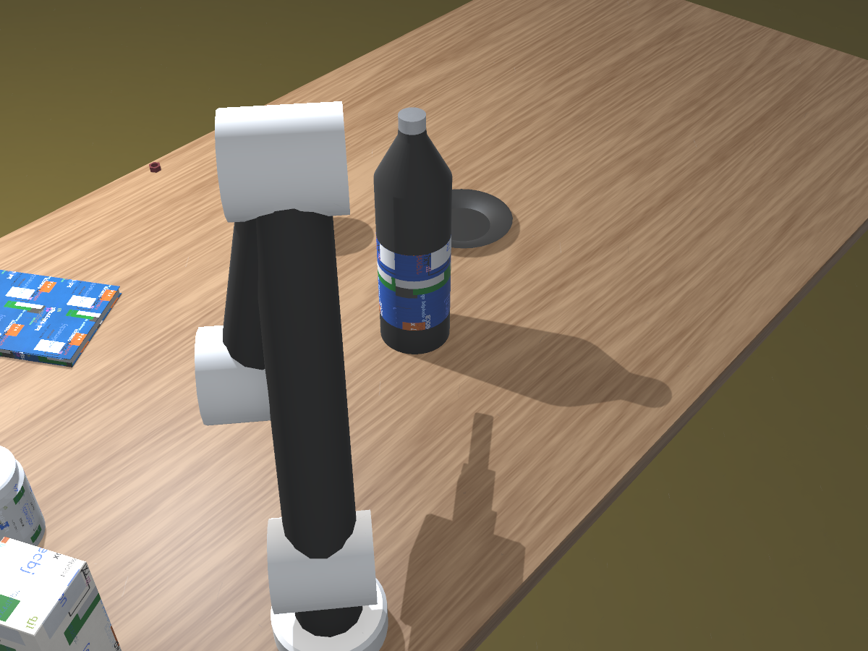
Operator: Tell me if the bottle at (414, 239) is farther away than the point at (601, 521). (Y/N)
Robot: N
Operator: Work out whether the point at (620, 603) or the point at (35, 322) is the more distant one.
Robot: The point at (620, 603)
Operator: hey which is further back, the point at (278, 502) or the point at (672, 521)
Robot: The point at (672, 521)
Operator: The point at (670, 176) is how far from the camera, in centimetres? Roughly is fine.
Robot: 153 cm
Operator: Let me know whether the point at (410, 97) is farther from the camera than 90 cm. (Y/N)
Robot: Y
